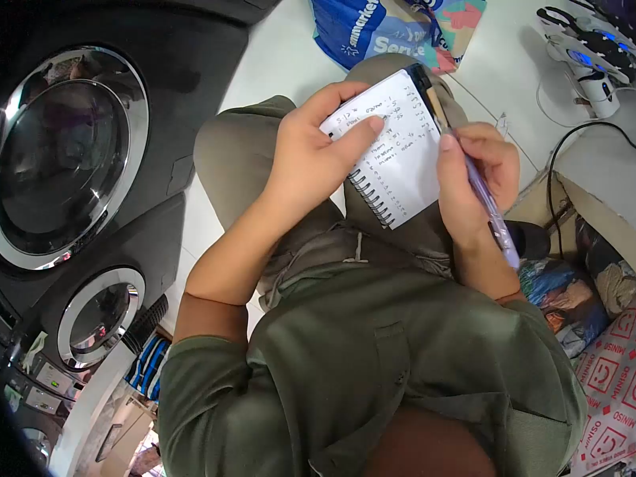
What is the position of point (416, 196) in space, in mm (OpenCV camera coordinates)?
(96, -42, 226)

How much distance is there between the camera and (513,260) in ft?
0.474

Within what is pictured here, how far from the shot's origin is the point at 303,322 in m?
0.207

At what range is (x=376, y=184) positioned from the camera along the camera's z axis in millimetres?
215

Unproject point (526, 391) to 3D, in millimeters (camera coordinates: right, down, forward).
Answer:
(160, 123, 110)

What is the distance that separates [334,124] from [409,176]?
87mm

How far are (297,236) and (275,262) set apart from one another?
2.03 inches

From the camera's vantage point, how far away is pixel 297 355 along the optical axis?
182mm

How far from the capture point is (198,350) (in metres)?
0.195

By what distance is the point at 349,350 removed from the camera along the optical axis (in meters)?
0.185

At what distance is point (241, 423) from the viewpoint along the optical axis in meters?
0.135

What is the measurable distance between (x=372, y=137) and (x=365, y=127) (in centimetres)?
1.0

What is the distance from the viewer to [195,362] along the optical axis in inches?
7.19

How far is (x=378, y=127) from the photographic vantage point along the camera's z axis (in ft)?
0.579

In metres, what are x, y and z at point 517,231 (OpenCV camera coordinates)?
(0.532, -0.024, 0.499)
